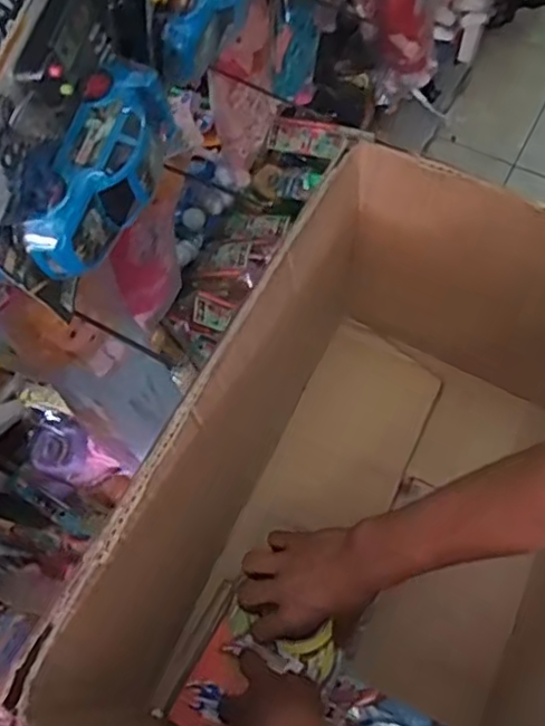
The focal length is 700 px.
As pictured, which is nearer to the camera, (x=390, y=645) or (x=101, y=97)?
(x=101, y=97)

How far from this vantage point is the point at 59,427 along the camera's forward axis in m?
1.144

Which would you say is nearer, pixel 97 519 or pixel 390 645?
pixel 390 645

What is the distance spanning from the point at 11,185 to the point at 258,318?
188 mm

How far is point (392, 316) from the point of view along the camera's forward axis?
0.832m

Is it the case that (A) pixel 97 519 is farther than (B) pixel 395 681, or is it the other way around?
(A) pixel 97 519

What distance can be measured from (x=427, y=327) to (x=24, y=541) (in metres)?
0.743

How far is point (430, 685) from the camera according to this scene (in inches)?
25.01

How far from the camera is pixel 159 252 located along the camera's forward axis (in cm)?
102.2

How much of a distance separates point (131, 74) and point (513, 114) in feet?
4.923

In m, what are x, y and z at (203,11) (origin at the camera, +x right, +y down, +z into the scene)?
(-0.056, -0.288, 0.549)

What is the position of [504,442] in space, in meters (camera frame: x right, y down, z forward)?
(0.245, 0.083, 0.747)

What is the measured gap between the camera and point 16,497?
47.20 inches

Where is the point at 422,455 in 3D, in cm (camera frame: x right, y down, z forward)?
(15.8, 9.6, 74.3)

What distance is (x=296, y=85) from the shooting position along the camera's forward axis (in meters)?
1.186

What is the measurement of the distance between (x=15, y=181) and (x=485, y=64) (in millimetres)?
1551

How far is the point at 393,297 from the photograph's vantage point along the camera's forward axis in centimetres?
81.5

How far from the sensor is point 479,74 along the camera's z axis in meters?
1.665

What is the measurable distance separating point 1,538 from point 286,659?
0.673 metres

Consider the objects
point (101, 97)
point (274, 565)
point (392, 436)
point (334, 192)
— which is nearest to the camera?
point (101, 97)

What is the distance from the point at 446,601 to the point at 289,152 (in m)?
1.045

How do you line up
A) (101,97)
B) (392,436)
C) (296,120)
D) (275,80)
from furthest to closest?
(296,120) > (275,80) > (392,436) > (101,97)

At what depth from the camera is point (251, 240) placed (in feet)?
4.524
